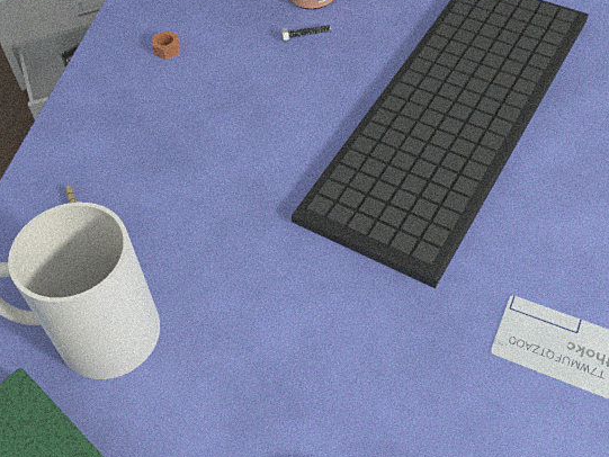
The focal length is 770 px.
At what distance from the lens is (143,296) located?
539 mm

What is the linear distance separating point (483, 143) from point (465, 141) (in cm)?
1.5

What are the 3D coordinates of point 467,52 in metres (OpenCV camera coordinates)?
(0.156, -0.169, 0.732)

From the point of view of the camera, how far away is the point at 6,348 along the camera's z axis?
1.919ft

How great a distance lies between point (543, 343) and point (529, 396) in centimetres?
4.4

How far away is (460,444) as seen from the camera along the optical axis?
0.53 metres

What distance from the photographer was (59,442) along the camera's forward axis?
50.1 centimetres

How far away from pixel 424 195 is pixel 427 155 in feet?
0.14

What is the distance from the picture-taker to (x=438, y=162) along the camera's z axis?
25.76 inches

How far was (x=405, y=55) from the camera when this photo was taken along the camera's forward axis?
2.484ft

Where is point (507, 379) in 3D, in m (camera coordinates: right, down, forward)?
(0.144, 0.108, 0.556)

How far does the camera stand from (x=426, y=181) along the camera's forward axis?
2.106ft

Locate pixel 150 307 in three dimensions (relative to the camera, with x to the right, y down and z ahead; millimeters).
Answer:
(-112, 58, 558)

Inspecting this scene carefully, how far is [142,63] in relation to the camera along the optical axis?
766 millimetres

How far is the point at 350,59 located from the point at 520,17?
17.3cm

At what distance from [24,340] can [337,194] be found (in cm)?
27.3

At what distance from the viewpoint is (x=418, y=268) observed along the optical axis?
59.7 centimetres
